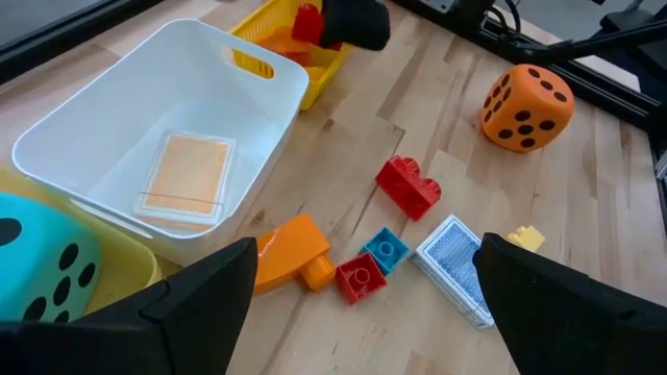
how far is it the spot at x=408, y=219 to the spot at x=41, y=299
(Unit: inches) That's roughly 11.5 inches.
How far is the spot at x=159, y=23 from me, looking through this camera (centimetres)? 41.7 centimetres.
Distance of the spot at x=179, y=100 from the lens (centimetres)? It's roughly 35.5 centimetres from the lens.
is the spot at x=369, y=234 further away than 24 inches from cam no
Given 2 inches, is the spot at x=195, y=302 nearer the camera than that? no
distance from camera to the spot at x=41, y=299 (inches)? Roughly 7.4 inches.
